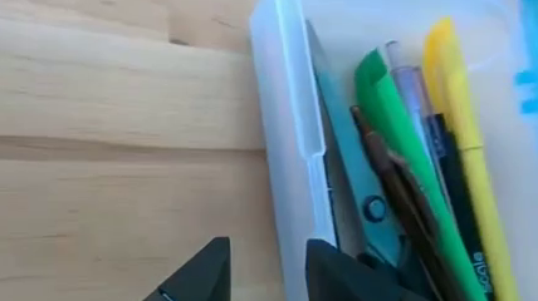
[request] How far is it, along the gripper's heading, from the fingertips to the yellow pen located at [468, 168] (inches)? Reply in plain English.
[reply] Depth-wise, along the approach, the yellow pen located at [468, 168] lies in front of the fingers by 2.1 inches.
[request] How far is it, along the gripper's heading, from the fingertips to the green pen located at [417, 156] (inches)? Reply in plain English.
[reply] Depth-wise, along the approach, the green pen located at [417, 156] lies in front of the fingers by 1.9 inches.
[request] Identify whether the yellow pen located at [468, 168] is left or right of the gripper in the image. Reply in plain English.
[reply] To center on the yellow pen located at [468, 168], the arm must translate right.
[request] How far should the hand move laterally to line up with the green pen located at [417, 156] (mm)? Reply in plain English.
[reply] I need to move sideways to line up with the green pen located at [417, 156], and the move is 58 millimeters right.
